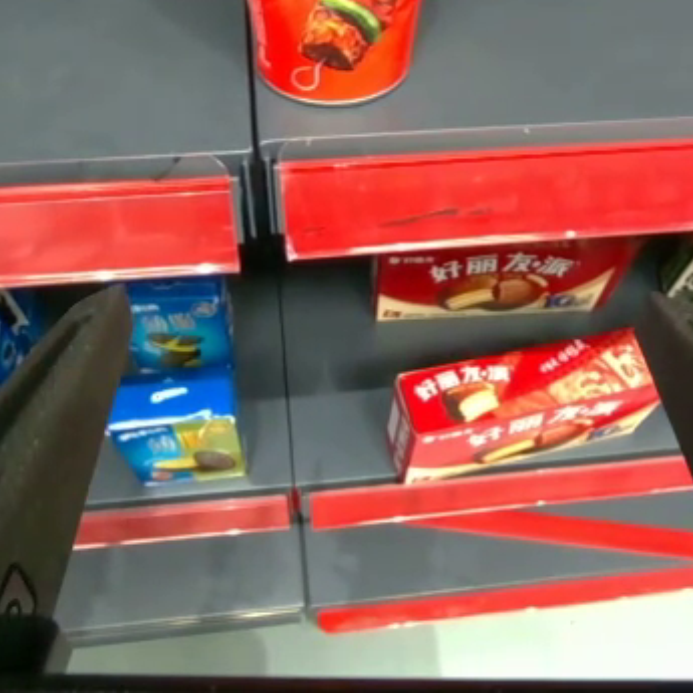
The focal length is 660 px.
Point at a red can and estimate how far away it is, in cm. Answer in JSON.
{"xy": [334, 17], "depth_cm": 23.4}
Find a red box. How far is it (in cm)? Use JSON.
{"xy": [491, 410], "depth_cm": 54.1}
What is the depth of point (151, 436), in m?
0.53
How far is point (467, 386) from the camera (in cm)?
55.2
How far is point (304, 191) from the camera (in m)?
0.26
